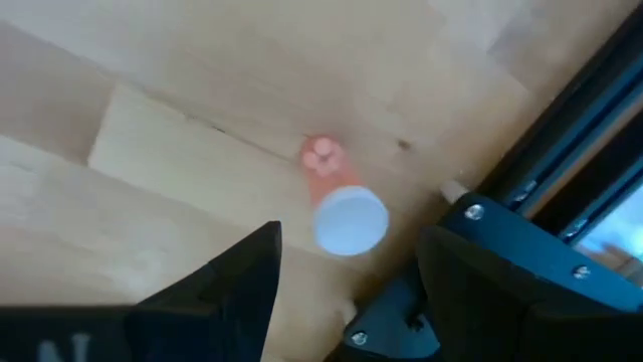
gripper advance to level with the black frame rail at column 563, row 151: 7.1 cm
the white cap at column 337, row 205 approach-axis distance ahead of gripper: 0.6 cm
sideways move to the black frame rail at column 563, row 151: 11.9 cm to the right
